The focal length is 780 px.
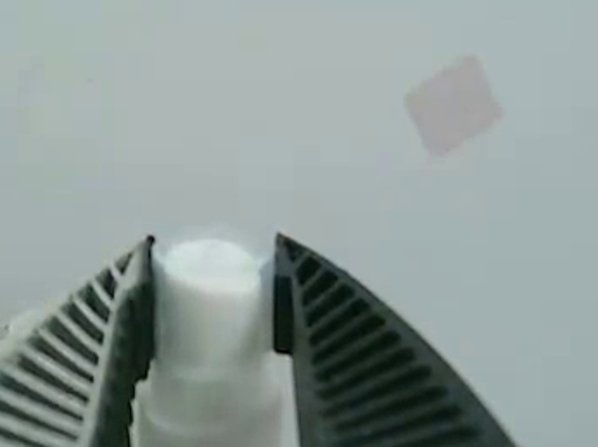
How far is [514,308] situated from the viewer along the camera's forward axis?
25.15 inches

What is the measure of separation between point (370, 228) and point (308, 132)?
92mm

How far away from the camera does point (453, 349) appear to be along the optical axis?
64.3 cm

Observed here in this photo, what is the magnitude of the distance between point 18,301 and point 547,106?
0.403 m

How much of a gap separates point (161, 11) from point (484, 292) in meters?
0.332

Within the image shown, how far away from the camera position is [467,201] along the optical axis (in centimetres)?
59.4

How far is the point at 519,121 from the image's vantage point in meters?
0.579

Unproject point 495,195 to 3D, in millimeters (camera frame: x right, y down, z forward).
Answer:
(148, -21, 598)

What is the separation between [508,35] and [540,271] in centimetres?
19.3

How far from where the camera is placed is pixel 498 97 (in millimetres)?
570

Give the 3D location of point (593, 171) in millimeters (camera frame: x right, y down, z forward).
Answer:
(224, -40, 606)

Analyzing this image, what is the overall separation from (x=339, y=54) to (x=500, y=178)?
0.162 metres

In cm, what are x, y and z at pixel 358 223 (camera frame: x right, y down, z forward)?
(4.4, 0.0, 57.6)

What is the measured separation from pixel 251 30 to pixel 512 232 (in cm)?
26.0

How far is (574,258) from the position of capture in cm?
63.2

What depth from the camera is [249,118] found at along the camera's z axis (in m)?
0.524

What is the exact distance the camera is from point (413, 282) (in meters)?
0.610

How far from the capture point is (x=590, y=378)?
2.225ft
